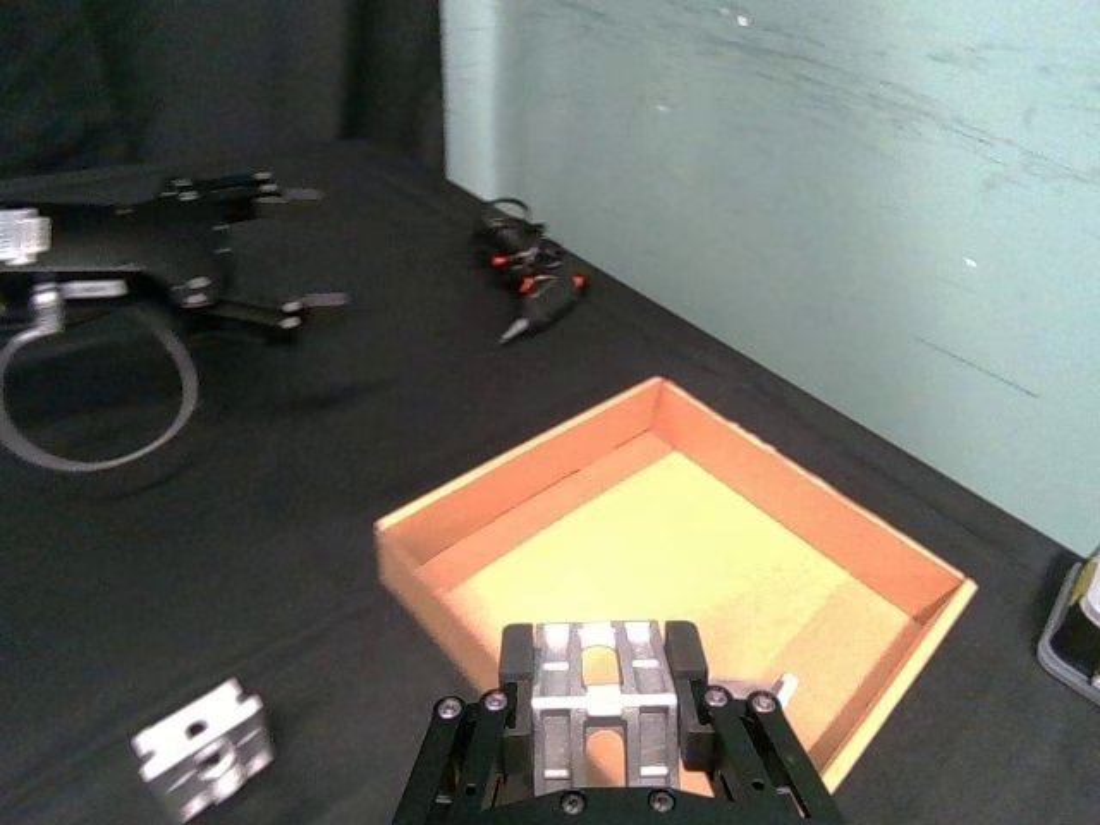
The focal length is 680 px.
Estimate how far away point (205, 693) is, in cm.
27.5
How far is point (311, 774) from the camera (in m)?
0.255
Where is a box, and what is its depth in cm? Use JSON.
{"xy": [647, 507], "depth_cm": 38.5}
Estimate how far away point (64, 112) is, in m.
0.673
